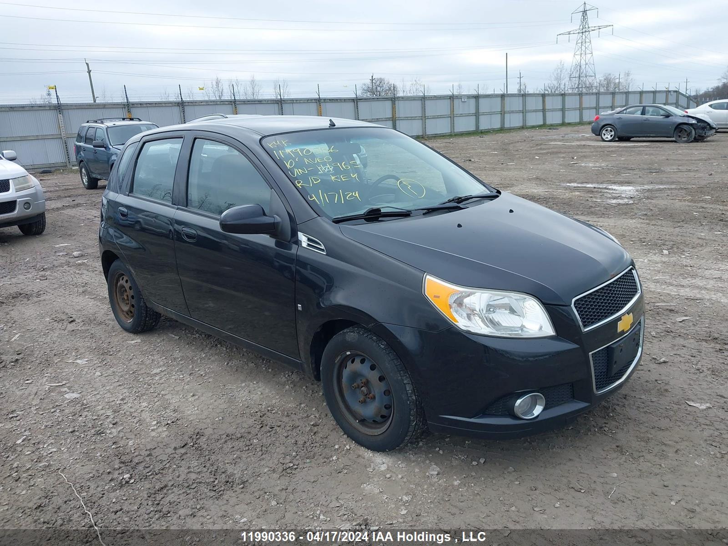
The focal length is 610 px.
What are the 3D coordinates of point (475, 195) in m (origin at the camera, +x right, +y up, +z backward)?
(0.77, 0.53, -4.17)

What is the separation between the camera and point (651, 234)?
811 cm

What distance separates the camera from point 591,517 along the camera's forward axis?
108 inches

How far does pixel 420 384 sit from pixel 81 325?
399 centimetres

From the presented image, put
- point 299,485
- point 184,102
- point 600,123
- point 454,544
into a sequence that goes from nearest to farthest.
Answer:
point 454,544 → point 299,485 → point 600,123 → point 184,102

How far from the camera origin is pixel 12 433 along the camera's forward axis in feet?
12.4

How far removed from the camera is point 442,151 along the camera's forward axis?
88.3ft

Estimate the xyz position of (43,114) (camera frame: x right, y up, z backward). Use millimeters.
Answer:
(-13342, 6588, -25219)

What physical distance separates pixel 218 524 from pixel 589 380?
1.93m

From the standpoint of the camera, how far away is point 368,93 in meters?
54.5

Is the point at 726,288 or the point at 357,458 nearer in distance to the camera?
the point at 357,458

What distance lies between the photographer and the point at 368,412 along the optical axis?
331cm

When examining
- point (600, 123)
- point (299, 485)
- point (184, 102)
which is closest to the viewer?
point (299, 485)

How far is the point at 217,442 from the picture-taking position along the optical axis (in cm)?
358

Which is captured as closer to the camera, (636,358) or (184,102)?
(636,358)

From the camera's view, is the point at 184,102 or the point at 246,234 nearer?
the point at 246,234

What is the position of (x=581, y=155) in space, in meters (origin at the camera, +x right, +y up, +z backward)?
(7.10, 3.85, -19.80)

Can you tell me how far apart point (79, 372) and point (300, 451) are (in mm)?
2218

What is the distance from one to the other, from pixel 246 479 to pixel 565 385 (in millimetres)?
1711

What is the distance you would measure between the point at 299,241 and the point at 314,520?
149 centimetres

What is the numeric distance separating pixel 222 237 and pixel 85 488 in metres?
1.64

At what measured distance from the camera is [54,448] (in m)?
3.58

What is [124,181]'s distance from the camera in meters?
5.07
